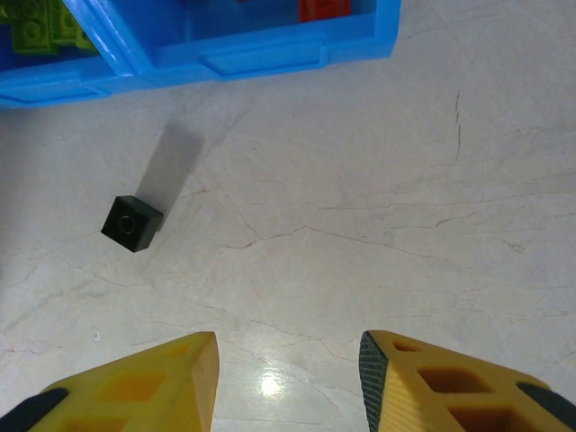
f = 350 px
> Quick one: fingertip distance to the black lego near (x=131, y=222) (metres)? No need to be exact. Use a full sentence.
The separation between the fingertips and the black lego near (x=131, y=222) measures 0.20 m.
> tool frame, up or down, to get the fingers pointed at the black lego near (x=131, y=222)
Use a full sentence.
In gripper coordinates, the vertical direction toward the black lego near (x=131, y=222) is down.
